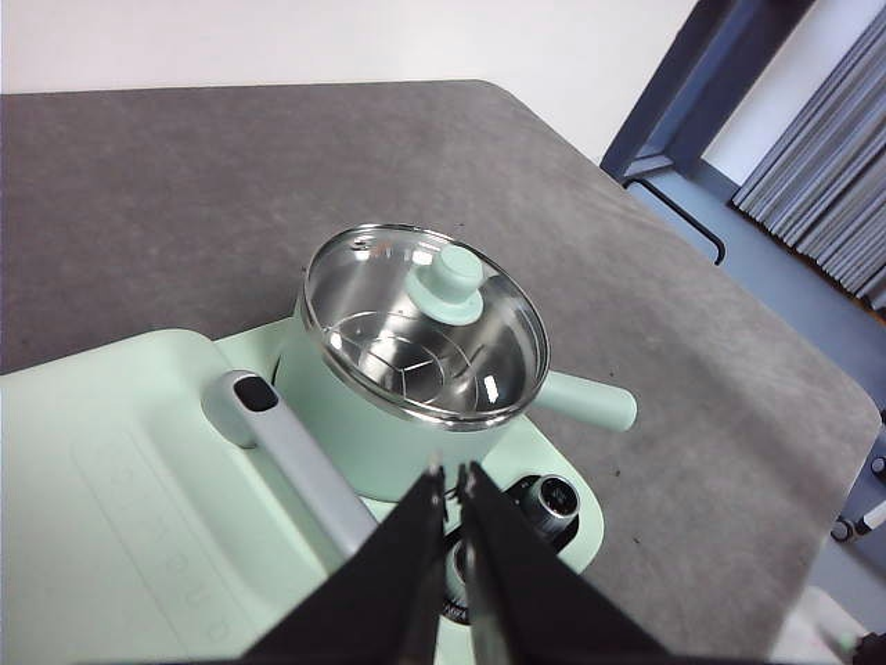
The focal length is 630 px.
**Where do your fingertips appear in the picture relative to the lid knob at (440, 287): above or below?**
Below.

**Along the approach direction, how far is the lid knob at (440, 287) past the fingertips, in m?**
0.234

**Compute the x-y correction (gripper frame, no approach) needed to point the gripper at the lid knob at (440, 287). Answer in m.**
left: 0.008 and down: 0.028

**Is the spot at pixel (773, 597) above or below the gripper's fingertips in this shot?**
Below.

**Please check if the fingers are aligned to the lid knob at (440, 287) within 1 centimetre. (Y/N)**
N.

